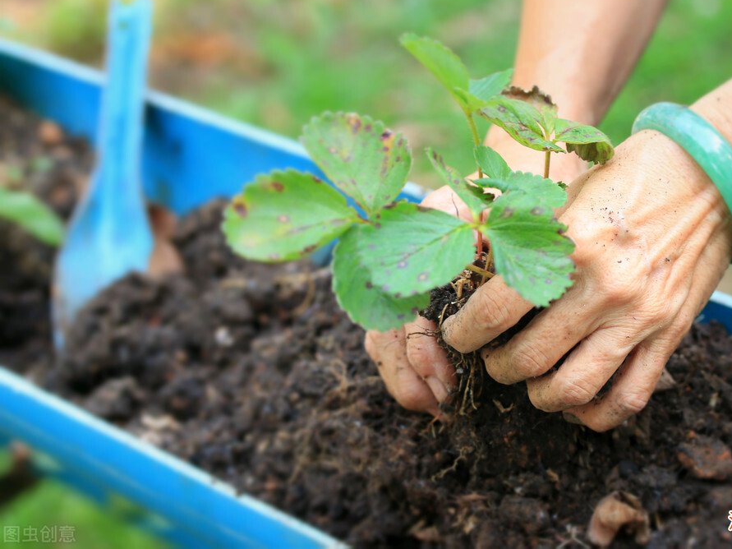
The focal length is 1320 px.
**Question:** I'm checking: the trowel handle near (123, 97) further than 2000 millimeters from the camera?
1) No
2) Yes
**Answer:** 1

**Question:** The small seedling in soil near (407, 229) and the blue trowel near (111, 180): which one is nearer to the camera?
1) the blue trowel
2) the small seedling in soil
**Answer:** 2

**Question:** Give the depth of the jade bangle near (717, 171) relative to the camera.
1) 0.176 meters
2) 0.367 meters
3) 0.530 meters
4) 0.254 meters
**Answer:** 3

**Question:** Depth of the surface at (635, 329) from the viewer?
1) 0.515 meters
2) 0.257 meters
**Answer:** 1

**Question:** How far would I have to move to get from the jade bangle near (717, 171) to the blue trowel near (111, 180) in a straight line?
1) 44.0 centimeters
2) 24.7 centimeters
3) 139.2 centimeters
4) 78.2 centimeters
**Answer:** 1

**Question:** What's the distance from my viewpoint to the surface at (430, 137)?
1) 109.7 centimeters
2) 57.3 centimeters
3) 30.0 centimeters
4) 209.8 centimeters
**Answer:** 1

